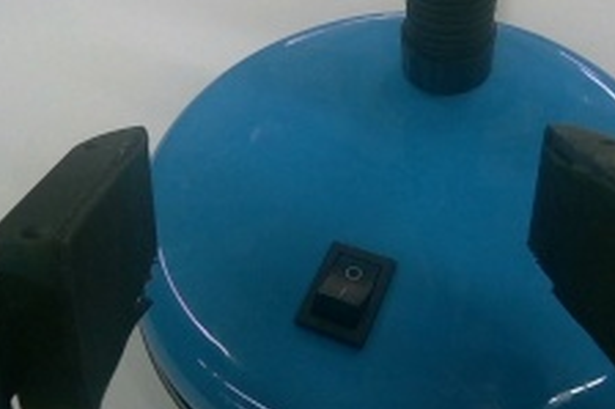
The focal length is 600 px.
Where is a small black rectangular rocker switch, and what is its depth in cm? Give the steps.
Location: (347, 289)
Opposite edges: (329, 333), (362, 252)
Apparent size = √((362 - 329)² + (333 - 252)²) = 87 px
Actual size ≈ 1.9 cm
Depth = focal length × actual size / apparent size = 600 × 1.9 / 87 = 13.1 cm
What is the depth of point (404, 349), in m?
0.12
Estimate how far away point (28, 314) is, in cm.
6.9
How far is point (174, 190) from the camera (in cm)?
15.2
